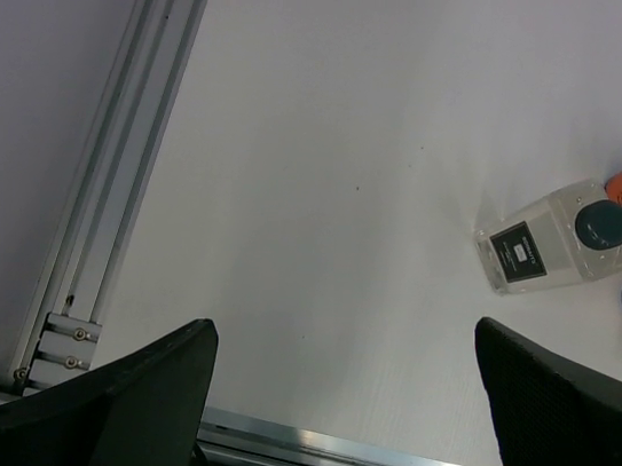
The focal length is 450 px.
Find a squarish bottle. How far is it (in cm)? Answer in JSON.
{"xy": [566, 239], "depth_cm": 33.2}
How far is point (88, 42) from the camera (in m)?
0.470
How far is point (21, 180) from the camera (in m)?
0.426
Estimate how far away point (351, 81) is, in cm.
50.7
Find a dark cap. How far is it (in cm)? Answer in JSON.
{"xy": [601, 222], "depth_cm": 31.6}
